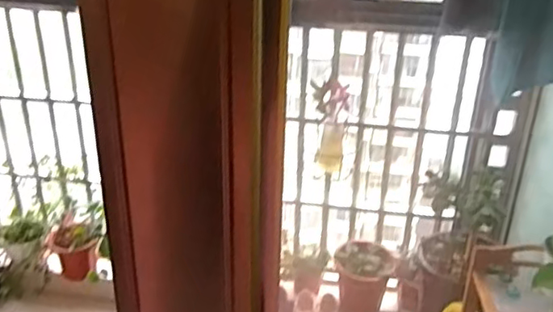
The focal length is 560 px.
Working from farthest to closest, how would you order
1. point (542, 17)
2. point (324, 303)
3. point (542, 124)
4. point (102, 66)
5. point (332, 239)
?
point (332, 239)
point (324, 303)
point (542, 124)
point (542, 17)
point (102, 66)

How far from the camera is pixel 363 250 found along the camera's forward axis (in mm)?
2039

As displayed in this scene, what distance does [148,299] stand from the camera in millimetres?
328

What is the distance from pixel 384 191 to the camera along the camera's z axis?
2.087 metres

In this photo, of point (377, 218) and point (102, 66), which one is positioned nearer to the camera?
point (102, 66)

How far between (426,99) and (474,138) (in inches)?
8.25

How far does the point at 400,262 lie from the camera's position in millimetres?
2039

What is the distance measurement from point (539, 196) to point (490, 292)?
0.705 meters

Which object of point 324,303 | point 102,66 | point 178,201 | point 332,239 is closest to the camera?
point 102,66

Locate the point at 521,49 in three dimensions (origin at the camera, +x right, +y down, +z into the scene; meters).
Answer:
(0.314, -0.136, 0.711)

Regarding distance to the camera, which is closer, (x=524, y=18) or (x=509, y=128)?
(x=524, y=18)

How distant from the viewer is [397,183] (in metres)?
2.047

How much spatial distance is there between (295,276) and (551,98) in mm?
1097

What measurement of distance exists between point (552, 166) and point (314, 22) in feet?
2.805

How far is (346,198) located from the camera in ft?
6.900

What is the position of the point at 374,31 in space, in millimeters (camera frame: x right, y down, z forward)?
(321, -402, 1802)

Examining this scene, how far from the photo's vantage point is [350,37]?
1.803 meters

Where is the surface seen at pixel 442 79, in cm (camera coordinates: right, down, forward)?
(55.1, -25.2, 184.1)

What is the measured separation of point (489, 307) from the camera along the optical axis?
43.98 inches

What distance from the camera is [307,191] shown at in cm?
202.3

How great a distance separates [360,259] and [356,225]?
20.0cm

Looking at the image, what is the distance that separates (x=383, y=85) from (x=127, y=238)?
167.2 cm

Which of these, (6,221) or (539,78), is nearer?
(539,78)
